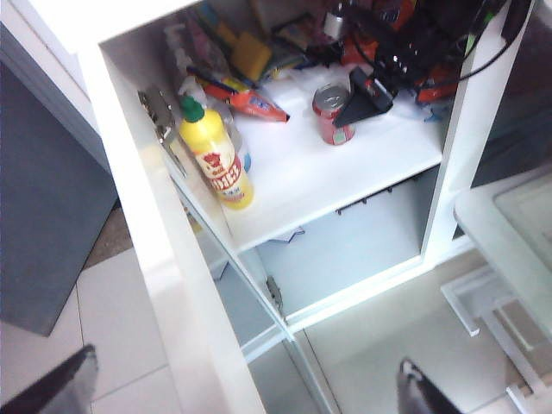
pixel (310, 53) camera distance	81.1 cm
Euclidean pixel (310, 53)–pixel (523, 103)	40.8 cm
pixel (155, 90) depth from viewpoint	44.0 cm
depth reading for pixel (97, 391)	8.8 cm
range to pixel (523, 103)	60.2 cm
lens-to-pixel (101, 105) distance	26.9 cm
